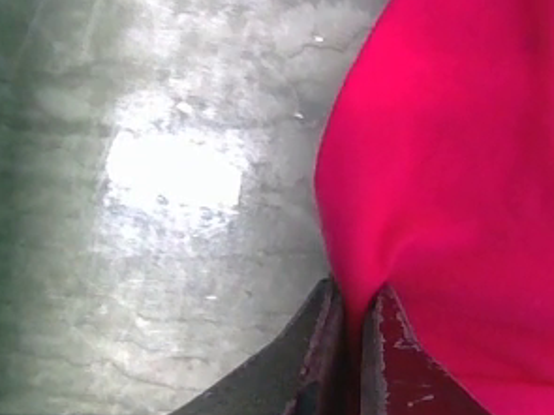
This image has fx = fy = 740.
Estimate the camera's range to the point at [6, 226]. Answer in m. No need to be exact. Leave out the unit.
0.15
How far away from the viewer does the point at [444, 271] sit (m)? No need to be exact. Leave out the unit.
0.14
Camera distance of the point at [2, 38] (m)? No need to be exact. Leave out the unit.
0.14
